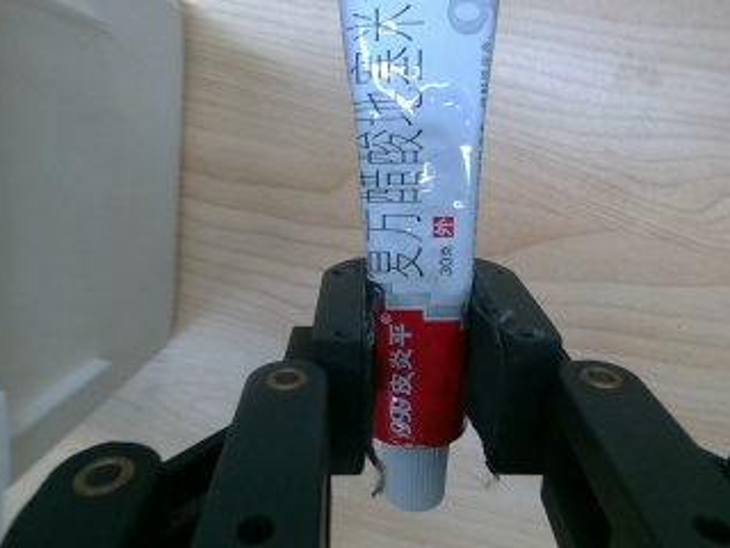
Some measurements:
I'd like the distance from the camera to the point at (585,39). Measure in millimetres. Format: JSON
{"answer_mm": 189}
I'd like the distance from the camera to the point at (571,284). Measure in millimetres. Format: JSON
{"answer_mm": 212}
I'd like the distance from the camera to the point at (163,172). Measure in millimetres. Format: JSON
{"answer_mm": 200}
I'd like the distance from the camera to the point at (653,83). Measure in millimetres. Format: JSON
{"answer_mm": 190}
